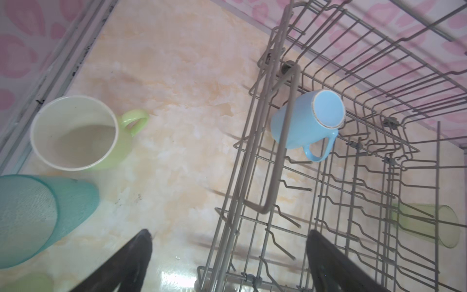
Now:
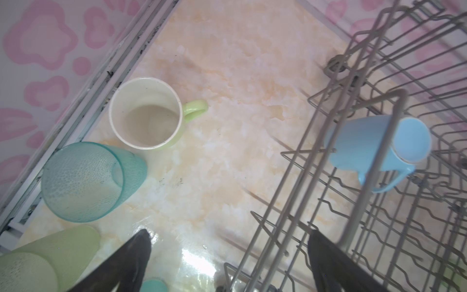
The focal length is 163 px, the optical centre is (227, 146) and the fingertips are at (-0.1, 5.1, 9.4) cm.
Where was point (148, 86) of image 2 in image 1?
[76, 104]
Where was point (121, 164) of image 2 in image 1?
[54, 193]
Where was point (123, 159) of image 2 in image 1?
[56, 187]
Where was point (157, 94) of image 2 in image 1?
[91, 111]
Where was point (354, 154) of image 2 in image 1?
[294, 132]
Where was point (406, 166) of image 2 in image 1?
[331, 131]
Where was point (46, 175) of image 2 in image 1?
out of view
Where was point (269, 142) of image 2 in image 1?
[223, 138]
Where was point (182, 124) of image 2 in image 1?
[123, 137]
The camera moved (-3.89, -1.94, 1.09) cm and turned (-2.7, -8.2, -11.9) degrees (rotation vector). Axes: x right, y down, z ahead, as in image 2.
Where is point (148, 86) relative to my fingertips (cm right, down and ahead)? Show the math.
In image 1: (76, 104)
Lens distortion: small
Without the rotation = (76, 104) rotated by (2.7, 8.2, 11.9) degrees = (123, 75)
Shift in x = 123 - 148 = -25 px
Pixels from centre = 123 - 227 = -104 px
Depth = (focal length · move right - pixels from centre · move ahead) / shift = (163 · (-3.89) - (-104) · 1.09) / (-25) = (-634.07 - (-113.36)) / (-25) = -520.71 / (-25) = 20.8 cm
Right of the camera ≈ -10.0 cm
Down from the camera ≈ -7.1 cm
Offset = (right, down, depth) - fingertips = (-10.0, -7.1, 20.8) - (-0.1, 5.1, 9.4) = (-9.9, -12.2, 11.4) cm
Between the fingers? no
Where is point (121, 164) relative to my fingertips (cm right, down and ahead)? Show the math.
In image 1: (54, 193)
Lens distortion: small
Without the rotation = (54, 193) rotated by (2.7, 8.2, 11.9) degrees = (94, 150)
Shift in x = 94 - 121 = -27 px
Pixels from centre = 94 - 227 = -133 px
Depth = (focal length · move right - pixels from centre · move ahead) / shift = (163 · (-3.89) - (-133) · 1.09) / (-27) = (-634.07 - (-144.97)) / (-27) = -489.1 / (-27) = 18.1 cm
Right of the camera = (x - centre x) · depth / focal length = (121 - 227) · 18.1 / 163 = -11.8 cm
Down from the camera = (y - centre y) · depth / focal length = (164 - 146) · 18.1 / 163 = 2.0 cm
Offset = (right, down, depth) - fingertips = (-11.8, 2.0, 18.1) - (-0.1, 5.1, 9.4) = (-11.7, -3.1, 8.7) cm
Between the fingers? no
